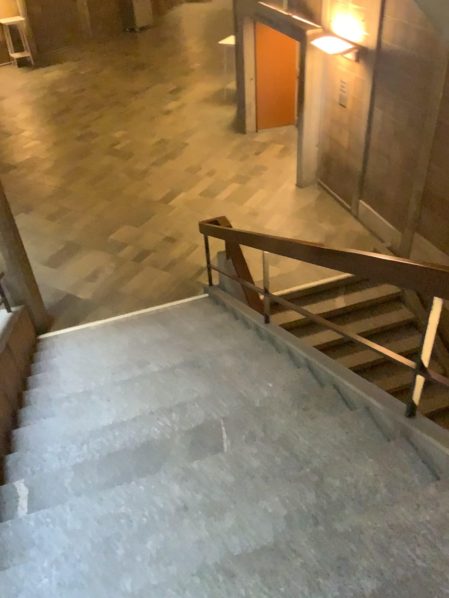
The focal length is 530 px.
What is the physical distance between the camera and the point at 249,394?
3.35m

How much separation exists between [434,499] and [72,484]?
5.56 feet

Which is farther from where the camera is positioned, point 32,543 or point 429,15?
point 32,543

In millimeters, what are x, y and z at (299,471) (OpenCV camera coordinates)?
(343, 785, 2425)

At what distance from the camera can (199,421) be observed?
310cm

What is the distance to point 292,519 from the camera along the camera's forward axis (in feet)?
6.98

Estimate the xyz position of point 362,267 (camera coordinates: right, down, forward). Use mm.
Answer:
(647, -150, 2487)

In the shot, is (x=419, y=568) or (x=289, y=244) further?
(x=289, y=244)

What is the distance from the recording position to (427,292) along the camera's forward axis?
2.09 metres

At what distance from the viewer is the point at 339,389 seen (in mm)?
3129

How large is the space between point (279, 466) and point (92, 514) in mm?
880

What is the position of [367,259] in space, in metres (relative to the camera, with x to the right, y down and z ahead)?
(0.66, -0.18, 2.46)

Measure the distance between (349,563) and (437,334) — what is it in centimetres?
94

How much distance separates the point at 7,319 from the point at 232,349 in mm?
1979

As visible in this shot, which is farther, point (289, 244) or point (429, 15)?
point (289, 244)

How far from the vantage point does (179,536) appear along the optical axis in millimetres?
2155

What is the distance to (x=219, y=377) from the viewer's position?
3.74 meters

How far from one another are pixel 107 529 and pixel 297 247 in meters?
1.71

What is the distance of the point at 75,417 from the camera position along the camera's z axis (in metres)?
3.49

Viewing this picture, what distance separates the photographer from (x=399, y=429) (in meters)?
2.53

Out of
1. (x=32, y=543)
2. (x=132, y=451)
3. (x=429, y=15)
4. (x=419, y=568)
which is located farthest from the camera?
(x=132, y=451)

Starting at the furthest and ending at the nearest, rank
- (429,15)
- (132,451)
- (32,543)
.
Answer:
(132,451) > (32,543) > (429,15)

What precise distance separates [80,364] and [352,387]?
252 centimetres
